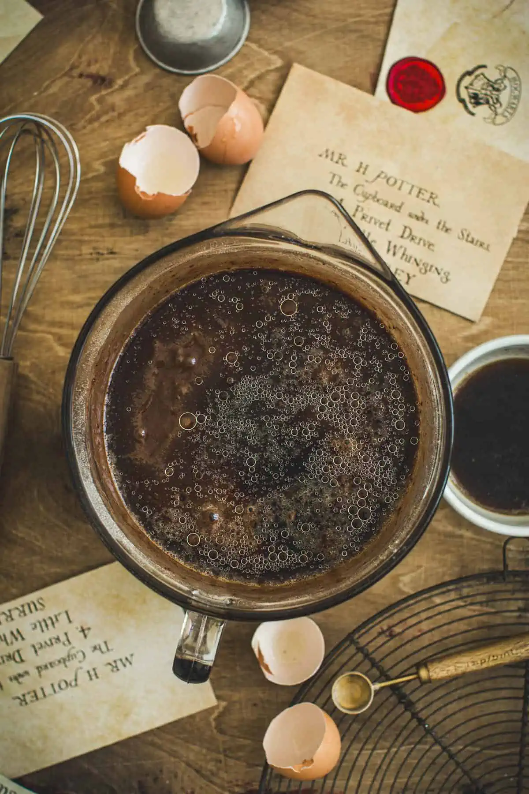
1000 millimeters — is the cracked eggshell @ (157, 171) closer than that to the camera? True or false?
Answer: True.
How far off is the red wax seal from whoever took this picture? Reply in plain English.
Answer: Looks like 542 millimeters.
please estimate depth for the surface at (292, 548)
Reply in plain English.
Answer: It's roughly 476 millimeters from the lens.
